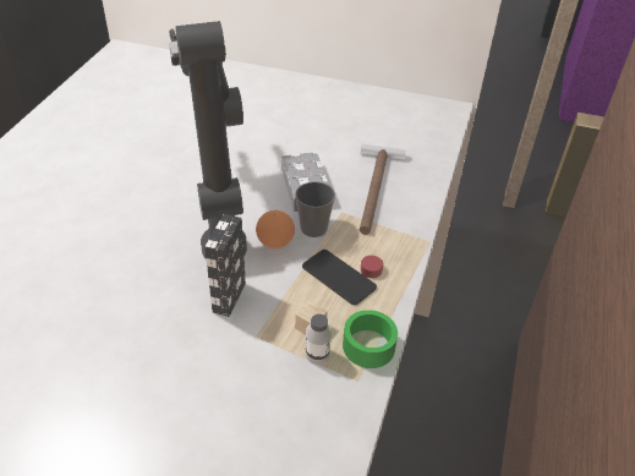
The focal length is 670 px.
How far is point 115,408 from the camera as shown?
1155 mm

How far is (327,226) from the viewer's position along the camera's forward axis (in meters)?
1.479

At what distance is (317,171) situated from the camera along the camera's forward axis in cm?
157.7

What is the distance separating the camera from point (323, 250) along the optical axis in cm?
143.9

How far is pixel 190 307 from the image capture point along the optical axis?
132.3 cm

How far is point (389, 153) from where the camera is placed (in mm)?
1672

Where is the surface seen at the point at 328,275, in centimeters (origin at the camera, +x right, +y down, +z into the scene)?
(2.2, 7.8, 138.7)

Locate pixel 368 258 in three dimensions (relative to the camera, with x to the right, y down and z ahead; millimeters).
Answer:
(106, 43, 1406)

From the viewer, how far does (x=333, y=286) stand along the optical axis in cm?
136.6

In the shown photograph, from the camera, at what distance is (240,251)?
128.4cm

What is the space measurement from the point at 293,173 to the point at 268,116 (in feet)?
1.004

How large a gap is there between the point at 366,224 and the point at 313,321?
359 mm

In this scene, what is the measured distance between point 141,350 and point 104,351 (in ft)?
0.227

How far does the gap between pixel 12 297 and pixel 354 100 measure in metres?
1.039

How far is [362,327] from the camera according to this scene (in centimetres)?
129.2

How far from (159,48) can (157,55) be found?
0.046 meters

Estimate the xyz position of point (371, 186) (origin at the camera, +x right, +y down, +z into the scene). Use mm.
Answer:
(125, -120, 1574)
